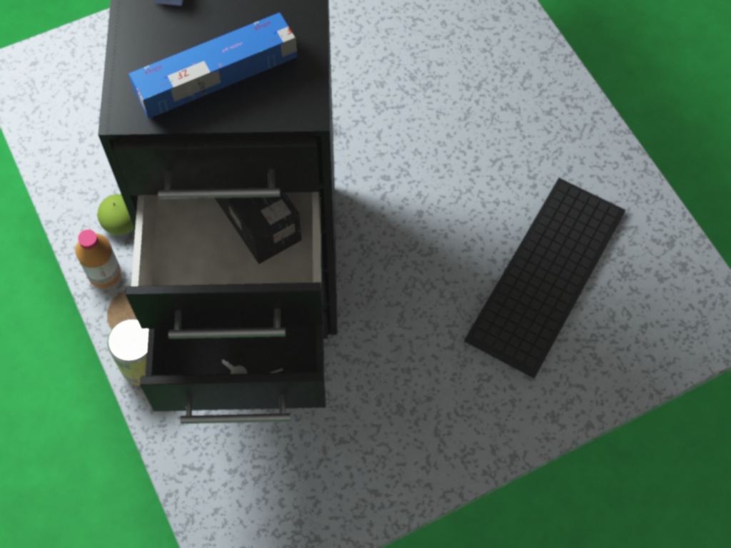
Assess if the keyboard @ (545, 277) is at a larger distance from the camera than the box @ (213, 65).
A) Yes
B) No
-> A
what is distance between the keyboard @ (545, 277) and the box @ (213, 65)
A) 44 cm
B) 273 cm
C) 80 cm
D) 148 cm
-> C
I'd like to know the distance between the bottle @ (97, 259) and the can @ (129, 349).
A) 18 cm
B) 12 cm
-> A
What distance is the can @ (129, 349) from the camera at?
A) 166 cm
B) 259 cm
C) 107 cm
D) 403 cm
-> A
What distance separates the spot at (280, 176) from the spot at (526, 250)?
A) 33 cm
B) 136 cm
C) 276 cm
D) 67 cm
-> D
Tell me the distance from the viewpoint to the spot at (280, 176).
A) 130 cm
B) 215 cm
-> A
